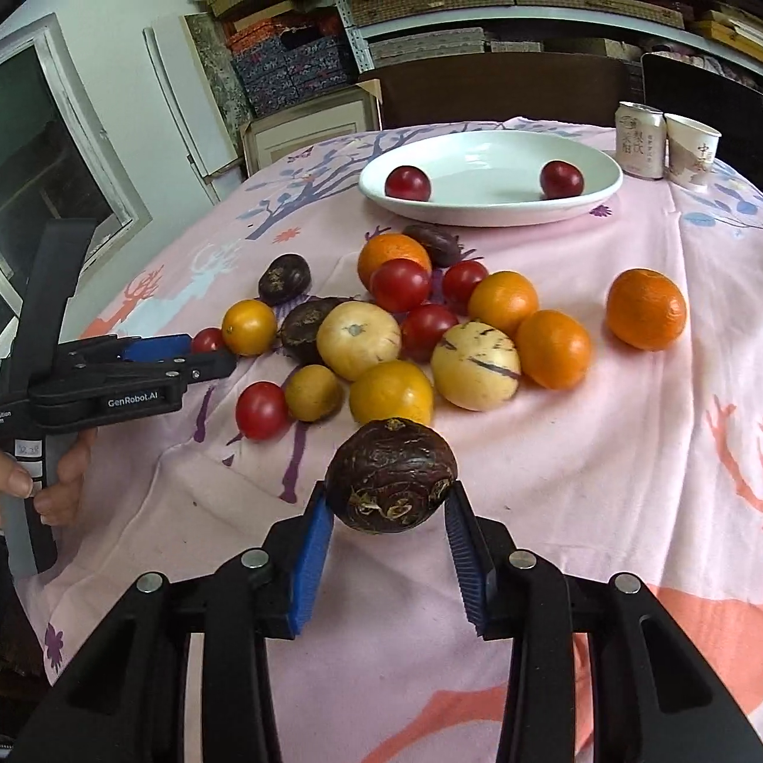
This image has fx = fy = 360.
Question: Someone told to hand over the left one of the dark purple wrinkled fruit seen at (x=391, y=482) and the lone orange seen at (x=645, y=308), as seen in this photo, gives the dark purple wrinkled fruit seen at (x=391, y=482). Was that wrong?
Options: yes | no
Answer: no

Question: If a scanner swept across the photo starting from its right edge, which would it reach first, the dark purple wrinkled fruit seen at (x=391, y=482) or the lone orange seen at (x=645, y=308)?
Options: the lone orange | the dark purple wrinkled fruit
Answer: the lone orange

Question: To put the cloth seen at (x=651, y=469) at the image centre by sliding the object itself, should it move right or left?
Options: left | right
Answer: left

